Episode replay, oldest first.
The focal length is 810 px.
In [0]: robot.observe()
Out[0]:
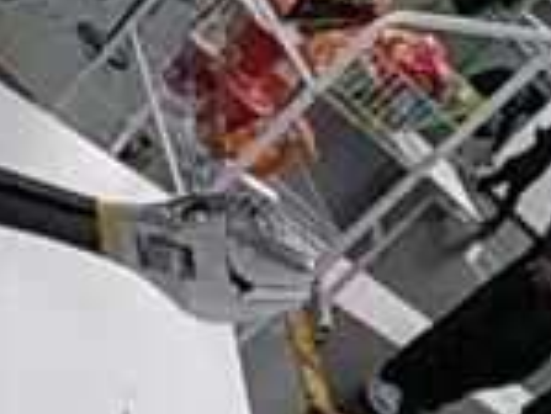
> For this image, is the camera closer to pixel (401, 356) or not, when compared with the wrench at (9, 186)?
Nope
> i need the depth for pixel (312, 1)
4.7 feet
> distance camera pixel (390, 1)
4.9 feet
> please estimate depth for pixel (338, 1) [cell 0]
4.7 feet
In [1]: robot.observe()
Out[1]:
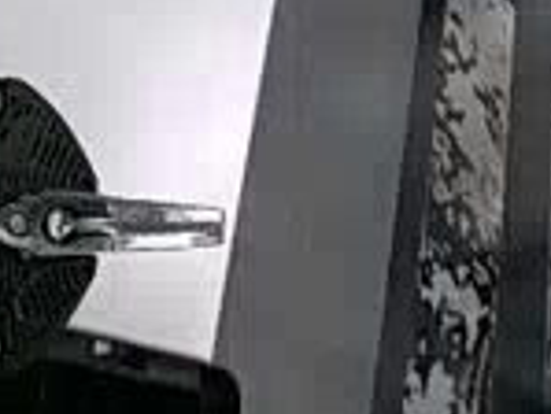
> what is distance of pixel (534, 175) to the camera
8.8 feet
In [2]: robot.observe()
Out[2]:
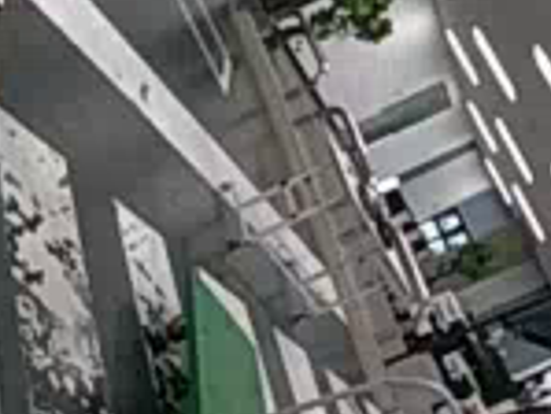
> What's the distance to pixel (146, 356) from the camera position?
9.3 feet
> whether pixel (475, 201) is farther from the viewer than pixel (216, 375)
Yep
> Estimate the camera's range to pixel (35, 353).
7.2 feet
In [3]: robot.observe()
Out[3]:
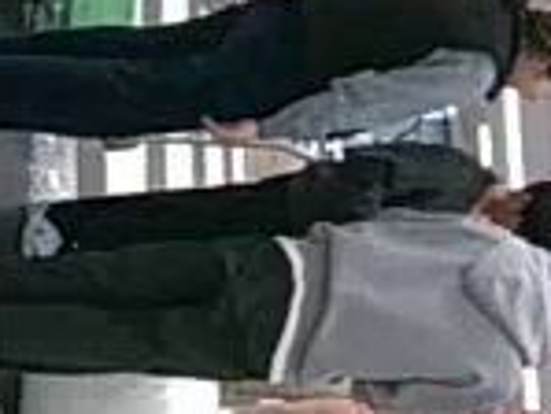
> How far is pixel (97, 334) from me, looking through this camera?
6.3 feet
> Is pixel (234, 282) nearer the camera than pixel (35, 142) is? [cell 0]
Yep
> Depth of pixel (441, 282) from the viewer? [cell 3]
5.8 feet
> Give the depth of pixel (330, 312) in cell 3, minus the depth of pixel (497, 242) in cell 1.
-2.0 feet
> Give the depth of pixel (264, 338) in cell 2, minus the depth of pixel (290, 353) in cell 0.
5.5 feet
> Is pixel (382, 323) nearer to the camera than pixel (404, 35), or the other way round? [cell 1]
Pixel (382, 323)
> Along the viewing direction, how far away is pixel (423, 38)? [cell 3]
6.1 feet
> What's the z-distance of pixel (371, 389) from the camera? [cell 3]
6.0 feet
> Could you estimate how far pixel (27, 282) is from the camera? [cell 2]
7.6 feet
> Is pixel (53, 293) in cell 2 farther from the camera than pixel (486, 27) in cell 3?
Yep
